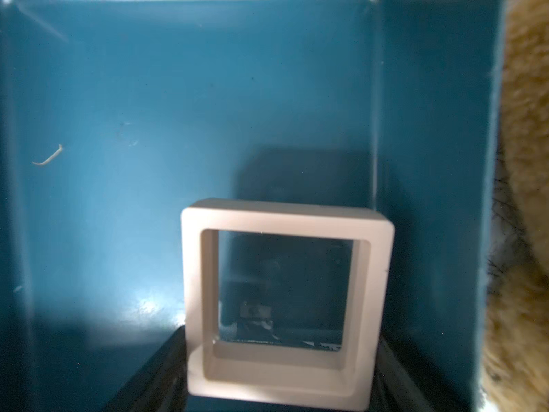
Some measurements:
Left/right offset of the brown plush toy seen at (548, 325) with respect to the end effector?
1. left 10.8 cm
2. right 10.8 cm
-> 2
